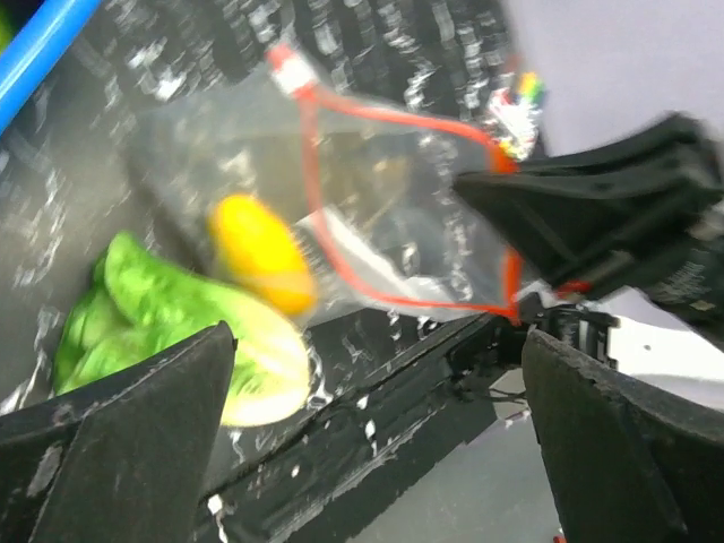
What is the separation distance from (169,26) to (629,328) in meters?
0.52

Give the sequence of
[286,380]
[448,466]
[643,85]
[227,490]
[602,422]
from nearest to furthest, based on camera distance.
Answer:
[602,422]
[286,380]
[227,490]
[448,466]
[643,85]

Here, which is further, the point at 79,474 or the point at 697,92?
the point at 697,92

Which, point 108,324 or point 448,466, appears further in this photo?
point 448,466

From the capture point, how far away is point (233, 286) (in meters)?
0.40

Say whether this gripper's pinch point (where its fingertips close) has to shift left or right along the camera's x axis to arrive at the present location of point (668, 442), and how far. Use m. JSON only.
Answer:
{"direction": "right", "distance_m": 0.041}

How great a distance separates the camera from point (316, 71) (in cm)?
50.3

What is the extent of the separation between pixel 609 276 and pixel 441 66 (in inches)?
17.52

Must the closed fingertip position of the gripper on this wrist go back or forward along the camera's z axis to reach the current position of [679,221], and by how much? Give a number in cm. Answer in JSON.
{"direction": "forward", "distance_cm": 8.1}

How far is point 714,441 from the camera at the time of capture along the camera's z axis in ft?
0.20

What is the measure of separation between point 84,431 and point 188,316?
0.806ft

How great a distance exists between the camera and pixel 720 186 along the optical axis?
0.709 ft

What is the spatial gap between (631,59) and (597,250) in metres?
0.53

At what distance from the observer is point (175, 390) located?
0.362ft

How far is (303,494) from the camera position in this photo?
45.4 centimetres

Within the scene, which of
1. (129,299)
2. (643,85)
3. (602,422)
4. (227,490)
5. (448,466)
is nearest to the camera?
(602,422)

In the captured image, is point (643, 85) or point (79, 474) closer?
point (79, 474)

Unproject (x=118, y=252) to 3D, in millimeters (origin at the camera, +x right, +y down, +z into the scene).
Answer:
(-155, -12, 316)

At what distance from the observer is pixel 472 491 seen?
580 millimetres

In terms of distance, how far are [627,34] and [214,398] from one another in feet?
2.40

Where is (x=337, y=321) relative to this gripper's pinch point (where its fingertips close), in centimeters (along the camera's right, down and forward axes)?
(-2.8, 3.0, 34.3)

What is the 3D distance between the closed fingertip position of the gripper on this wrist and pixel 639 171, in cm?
16.9

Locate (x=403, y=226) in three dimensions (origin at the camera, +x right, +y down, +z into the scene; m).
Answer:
(0.047, -0.050, 0.553)

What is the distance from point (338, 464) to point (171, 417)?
402 millimetres

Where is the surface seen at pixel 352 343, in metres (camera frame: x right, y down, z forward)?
(-0.009, 0.073, 0.500)

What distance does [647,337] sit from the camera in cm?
48.8

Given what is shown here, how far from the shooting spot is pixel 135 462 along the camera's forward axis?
9.4cm
